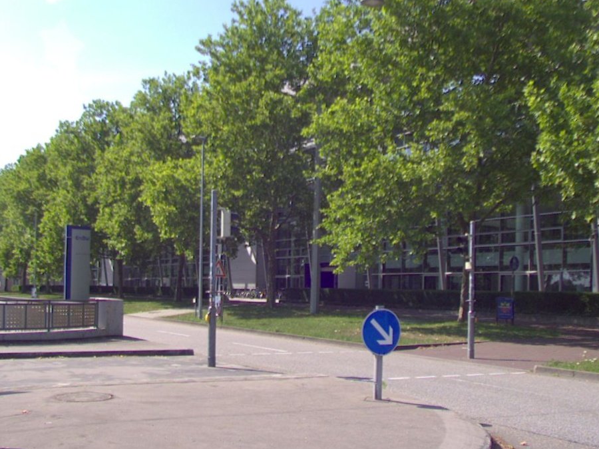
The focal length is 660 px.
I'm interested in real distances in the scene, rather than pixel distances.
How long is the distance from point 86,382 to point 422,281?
48.4 meters

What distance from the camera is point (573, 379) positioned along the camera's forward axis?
13.8m

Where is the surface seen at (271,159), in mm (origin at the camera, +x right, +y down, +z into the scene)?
(-1869, -4006, 43012)

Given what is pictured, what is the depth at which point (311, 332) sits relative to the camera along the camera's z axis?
25.7 meters

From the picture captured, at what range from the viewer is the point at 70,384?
1004cm

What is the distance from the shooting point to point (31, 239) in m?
68.9

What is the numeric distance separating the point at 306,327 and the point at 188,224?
9.84 meters

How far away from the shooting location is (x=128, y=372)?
39.7 ft

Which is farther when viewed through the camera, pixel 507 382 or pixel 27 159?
pixel 27 159

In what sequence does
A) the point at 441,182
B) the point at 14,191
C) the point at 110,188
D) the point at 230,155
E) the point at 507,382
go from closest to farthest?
the point at 507,382, the point at 441,182, the point at 230,155, the point at 110,188, the point at 14,191

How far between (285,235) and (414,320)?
1448 centimetres

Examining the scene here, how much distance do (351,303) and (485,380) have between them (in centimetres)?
3134

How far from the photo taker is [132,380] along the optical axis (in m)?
10.9

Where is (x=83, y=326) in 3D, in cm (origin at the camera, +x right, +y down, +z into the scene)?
(-581, 267, 1736)

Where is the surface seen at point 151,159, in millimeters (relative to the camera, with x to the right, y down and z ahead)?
(-9573, -4002, 42626)

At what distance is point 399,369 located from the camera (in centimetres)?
1460

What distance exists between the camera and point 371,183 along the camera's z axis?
23827 mm

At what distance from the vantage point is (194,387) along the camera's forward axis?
9180mm

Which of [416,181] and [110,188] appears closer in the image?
[416,181]

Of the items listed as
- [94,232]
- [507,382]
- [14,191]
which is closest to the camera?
[507,382]

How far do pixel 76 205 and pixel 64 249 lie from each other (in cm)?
380

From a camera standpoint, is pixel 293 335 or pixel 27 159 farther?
pixel 27 159

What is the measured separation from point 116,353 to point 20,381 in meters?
4.48
